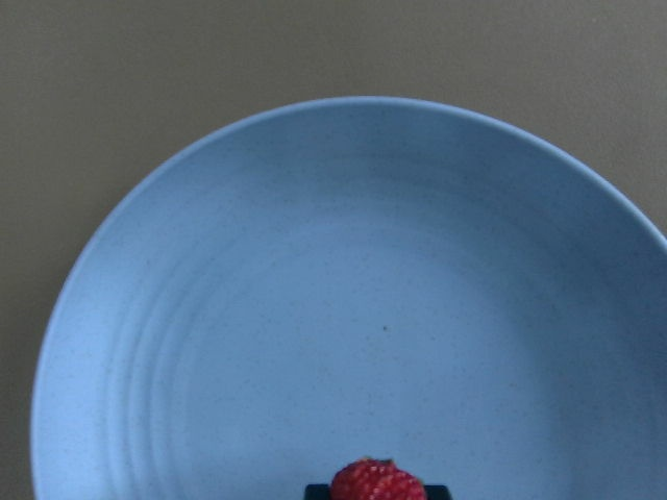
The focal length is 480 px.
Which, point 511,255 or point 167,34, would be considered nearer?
point 511,255

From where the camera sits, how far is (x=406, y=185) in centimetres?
17.1

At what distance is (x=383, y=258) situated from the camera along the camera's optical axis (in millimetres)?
175

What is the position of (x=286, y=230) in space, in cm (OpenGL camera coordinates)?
(-1.8, 0.7, -17.9)

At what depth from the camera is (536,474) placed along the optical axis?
0.17m

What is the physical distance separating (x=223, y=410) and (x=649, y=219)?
165 millimetres

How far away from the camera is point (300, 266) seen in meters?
0.18

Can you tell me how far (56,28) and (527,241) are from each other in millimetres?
207

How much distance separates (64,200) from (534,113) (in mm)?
186

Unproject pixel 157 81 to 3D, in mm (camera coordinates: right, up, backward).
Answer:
(-71, 67, -192)

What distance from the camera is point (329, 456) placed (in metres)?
0.18

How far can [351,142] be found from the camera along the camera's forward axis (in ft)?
0.54

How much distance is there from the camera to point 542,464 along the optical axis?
16.6 centimetres

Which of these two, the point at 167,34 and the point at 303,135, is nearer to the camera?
the point at 303,135

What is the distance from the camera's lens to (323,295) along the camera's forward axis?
178 mm

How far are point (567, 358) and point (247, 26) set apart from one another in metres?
0.17

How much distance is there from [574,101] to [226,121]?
12.6 cm

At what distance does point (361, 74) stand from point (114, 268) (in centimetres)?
11.2

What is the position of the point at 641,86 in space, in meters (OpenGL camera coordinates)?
(0.103, 0.054, -0.162)

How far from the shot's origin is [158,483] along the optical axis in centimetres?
17.7

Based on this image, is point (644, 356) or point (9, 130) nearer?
point (644, 356)
